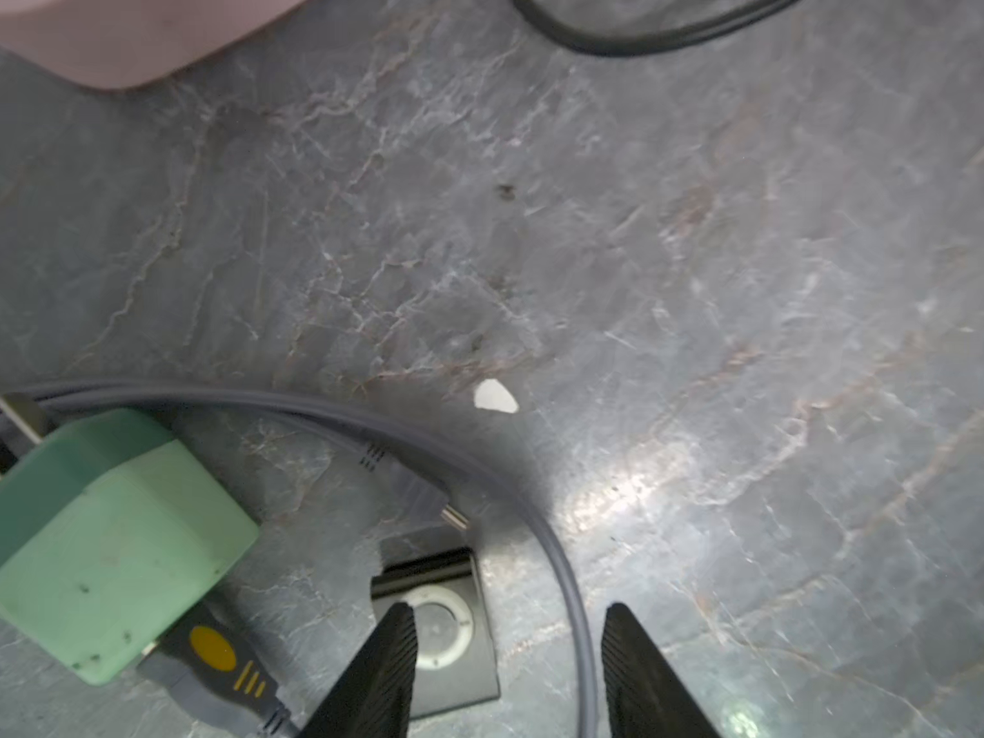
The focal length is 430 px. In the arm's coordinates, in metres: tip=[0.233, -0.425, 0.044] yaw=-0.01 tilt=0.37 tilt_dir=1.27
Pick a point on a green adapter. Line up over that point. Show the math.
Green adapter: pixel (93, 535)
Spot straight below the gripper: (490, 554)
Gap right in the picture ≈ -0.084 m
Gap up in the picture ≈ 0.021 m
Picture right, in the arm's axes = (cos(yaw), sin(yaw)) = (cos(-0.01), sin(-0.01)) = (1.000, -0.010)
Picture up, in the arm's axes = (-sin(yaw), cos(yaw)) = (0.010, 1.000)
Move = gap right · picture right + gap up · picture up = -0.084 · (1.000, -0.010) + 0.021 · (0.010, 1.000) = (-0.084, 0.022) m
Goal = tip + move = (0.233, -0.425) + (-0.084, 0.022) = (0.149, -0.403) m
Length of the move = √((-0.084)² + 0.022²) = 0.087 m
Lined up already (within 0.02 m)? 0.087 ≥ 0.02, so no
